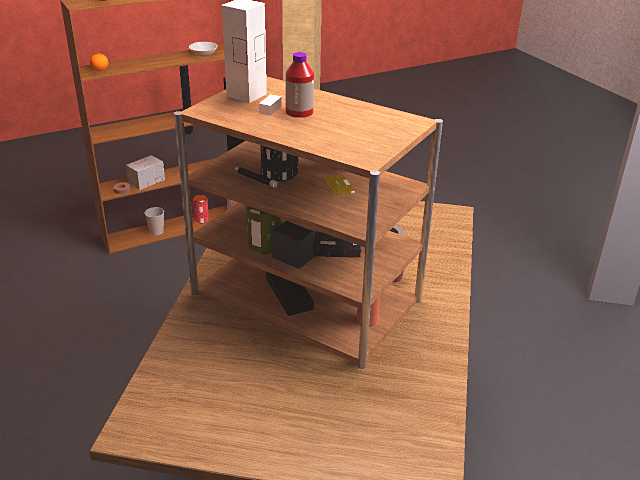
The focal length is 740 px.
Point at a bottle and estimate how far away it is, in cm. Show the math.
Position in the image: (299, 87)
Endpoints: (299, 52), (299, 117)
Size in pixels = 117 - 52 = 65 px
Real size: about 14.2 cm
Depth = focal length * real size / size in pixels = 740 * 14.2 / 65 = 161.7 cm
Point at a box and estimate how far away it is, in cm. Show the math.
Position in the image: (292, 244)
Endpoints: (272, 245), (312, 245)
Size in pixels = 312 - 272 = 40 px
Real size: about 9.5 cm
Depth = focal length * real size / size in pixels = 740 * 9.5 / 40 = 175.8 cm
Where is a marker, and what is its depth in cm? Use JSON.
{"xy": [256, 176], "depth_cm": 175.0}
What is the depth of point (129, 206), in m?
3.635
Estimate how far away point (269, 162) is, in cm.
173.3
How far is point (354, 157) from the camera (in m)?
1.509
